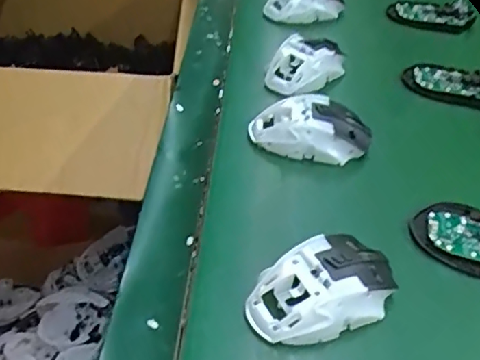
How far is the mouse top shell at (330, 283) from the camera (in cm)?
40.0
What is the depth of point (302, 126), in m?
0.522
